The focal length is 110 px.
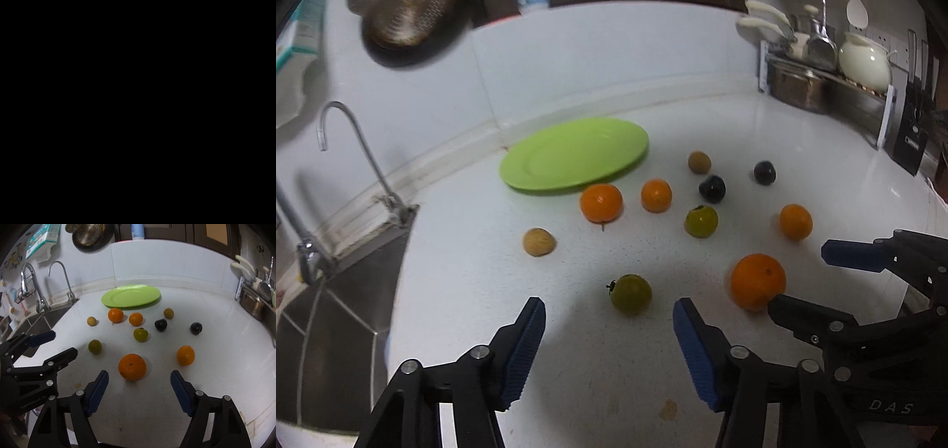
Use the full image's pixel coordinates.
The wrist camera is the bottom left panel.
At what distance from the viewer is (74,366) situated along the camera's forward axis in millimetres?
180

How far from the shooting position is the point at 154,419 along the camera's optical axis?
0.12 metres

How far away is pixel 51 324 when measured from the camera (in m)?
0.51

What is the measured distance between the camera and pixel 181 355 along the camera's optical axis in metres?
0.16

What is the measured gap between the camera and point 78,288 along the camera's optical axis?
18.52 inches

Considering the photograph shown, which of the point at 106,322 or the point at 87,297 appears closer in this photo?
the point at 106,322

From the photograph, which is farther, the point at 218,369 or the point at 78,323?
the point at 78,323

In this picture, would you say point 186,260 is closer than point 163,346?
No

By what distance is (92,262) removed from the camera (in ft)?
1.24

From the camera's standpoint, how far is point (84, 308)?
351 mm

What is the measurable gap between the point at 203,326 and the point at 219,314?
0.13 meters

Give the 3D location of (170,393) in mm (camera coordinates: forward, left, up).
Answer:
(140, -46, -76)

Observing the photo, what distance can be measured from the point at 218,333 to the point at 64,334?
0.42 m

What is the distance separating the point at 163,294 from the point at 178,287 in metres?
0.13

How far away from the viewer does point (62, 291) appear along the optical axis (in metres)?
0.48

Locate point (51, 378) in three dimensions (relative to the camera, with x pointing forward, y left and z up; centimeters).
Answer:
(7.1, 8.3, -3.4)

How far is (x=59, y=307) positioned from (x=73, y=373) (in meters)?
0.53
